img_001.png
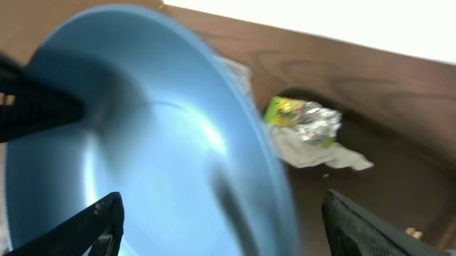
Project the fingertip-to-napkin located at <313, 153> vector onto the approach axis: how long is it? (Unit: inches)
Roughly 9.4 inches.
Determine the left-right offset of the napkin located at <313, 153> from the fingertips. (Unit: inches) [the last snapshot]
5.3 inches to the right.
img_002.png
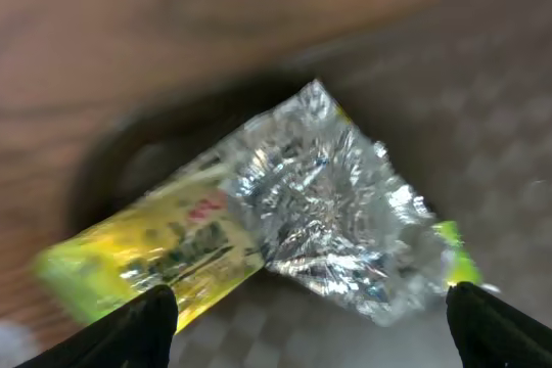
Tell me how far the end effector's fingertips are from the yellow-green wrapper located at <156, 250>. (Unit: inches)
Roughly 2.6 inches.
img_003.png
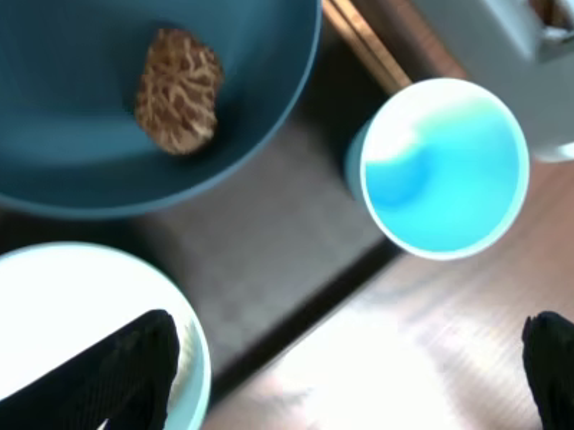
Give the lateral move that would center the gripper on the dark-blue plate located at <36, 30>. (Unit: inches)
6.4 inches to the left.
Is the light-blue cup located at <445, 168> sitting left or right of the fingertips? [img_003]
Right.
